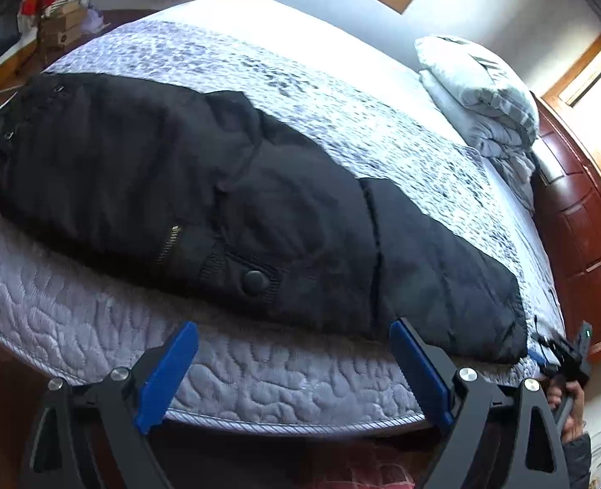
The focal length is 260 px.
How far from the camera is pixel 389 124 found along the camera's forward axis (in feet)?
1.84

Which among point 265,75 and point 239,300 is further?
point 265,75

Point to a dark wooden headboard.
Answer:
(586,246)

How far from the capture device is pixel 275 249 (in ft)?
0.60

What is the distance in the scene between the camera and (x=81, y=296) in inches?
5.55

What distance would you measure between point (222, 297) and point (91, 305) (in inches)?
4.19

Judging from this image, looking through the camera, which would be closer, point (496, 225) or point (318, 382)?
point (318, 382)

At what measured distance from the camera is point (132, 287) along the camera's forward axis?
0.538ft

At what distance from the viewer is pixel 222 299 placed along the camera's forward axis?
17.4 cm

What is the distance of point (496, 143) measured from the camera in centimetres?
91.7

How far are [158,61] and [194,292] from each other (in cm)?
41.7

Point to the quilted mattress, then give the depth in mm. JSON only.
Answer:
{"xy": [119, 332], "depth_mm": 146}

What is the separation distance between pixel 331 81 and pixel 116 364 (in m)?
0.70

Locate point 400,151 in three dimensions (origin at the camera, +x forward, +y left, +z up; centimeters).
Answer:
(48.8, -21.0, 19.5)

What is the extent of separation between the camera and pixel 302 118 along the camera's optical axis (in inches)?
14.69

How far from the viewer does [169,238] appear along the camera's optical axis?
0.521 ft

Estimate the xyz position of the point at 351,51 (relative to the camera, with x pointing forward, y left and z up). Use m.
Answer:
(0.892, -0.229, 0.855)

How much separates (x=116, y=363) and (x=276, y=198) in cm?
17.5
